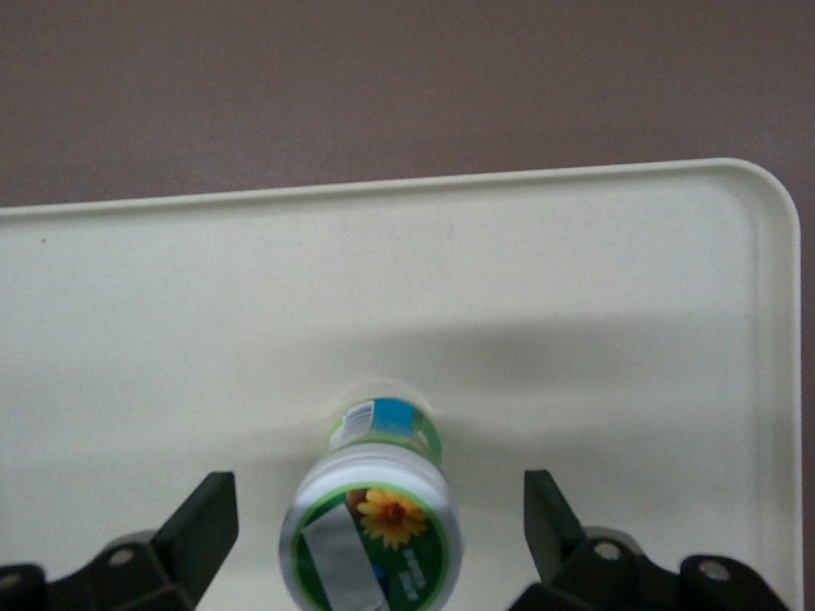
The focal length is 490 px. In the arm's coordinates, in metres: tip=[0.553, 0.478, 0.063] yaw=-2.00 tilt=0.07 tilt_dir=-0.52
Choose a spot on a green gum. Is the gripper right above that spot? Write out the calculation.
Green gum: pixel (373, 527)
Where the gripper would land: (382, 474)
Offset right in the image ≈ -0.002 m
Offset up in the image ≈ -0.010 m
Image right, in the arm's axes = (cos(yaw), sin(yaw)) = (cos(-2.00), sin(-2.00)) = (-0.416, -0.909)
Image up, in the arm's axes = (-sin(yaw), cos(yaw)) = (0.909, -0.416)
Move = offset right × image right + offset up × image up = -0.002 × (-0.416, -0.909) + (-0.010) × (0.909, -0.416) = (-0.008, 0.006) m
Goal = tip + move = (0.553, 0.478) + (-0.008, 0.006) = (0.545, 0.484) m
Distance to move = √((-0.008)² + 0.006²) = 0.010 m
Lined up (within 0.02 m)? 0.010 < 0.02, so yes
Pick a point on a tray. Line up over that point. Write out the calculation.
Tray: pixel (715, 382)
Where the gripper would land: (382, 474)
Offset right in the image ≈ 0.149 m
Offset up in the image ≈ 0.010 m
Image right, in the arm's axes = (cos(yaw), sin(yaw)) = (cos(-2.00), sin(-2.00)) = (-0.416, -0.909)
Image up, in the arm's axes = (-sin(yaw), cos(yaw)) = (0.909, -0.416)
Move = offset right × image right + offset up × image up = 0.149 × (-0.416, -0.909) + 0.010 × (0.909, -0.416) = (-0.053, -0.140) m
Goal = tip + move = (0.553, 0.478) + (-0.053, -0.140) = (0.500, 0.338) m
Distance to move = √((-0.053)² + (-0.140)²) = 0.150 m
Lined up before the move (within 0.02 m)? 0.150 ≥ 0.02, so no
